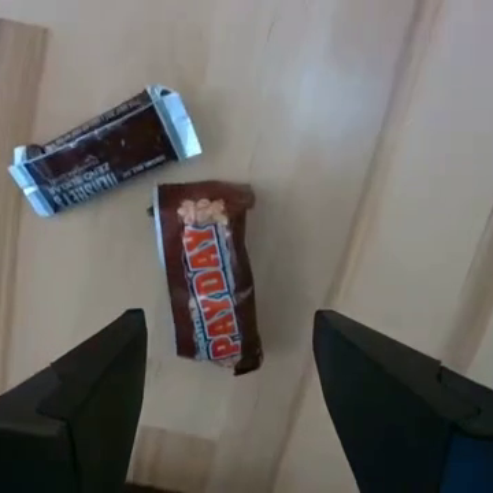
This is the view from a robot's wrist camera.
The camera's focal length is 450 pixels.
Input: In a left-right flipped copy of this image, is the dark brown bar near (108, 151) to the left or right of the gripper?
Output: Right
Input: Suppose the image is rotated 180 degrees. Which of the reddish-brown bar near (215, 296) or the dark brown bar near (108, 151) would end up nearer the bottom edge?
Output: The dark brown bar
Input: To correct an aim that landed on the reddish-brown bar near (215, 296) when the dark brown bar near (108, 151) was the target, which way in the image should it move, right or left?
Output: Left
